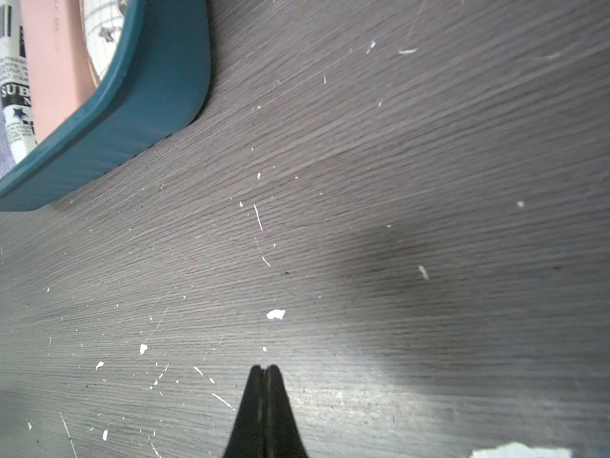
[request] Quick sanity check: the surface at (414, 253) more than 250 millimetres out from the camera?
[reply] No
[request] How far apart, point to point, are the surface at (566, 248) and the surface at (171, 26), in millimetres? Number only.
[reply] 195
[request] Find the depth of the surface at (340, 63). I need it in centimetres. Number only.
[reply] 14.3
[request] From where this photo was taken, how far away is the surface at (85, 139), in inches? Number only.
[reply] 5.6
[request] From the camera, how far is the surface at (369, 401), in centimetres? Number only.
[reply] 13.3
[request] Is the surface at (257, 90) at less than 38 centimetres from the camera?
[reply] Yes
